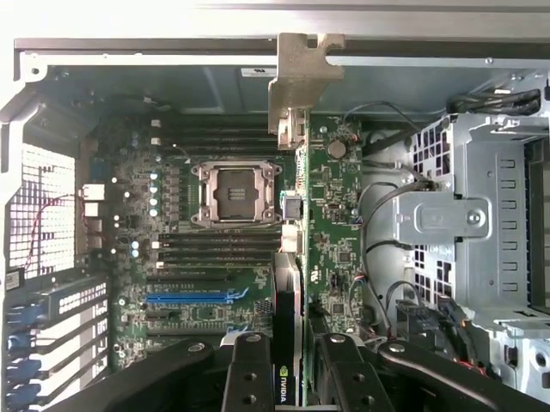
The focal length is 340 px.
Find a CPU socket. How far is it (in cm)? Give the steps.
Pixel: (235, 189)
Opposite edges: (199, 194), (273, 194)
Size in pixels = 273 - 199 = 74 px
True size ≈ 8.3 cm
Depth = focal length × true size / size in pixels = 340 × 8.3 / 74 = 38.1 cm
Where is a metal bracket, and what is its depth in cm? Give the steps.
Pixel: (428, 218)
Opposite edges: (394, 218), (487, 218)
Size in pixels = 487 - 394 = 93 px
True size ≈ 8.5 cm
Depth = focal length × true size / size in pixels = 340 × 8.5 / 93 = 31.1 cm
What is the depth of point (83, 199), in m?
0.354
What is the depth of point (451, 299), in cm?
30.9
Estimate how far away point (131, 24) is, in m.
0.405
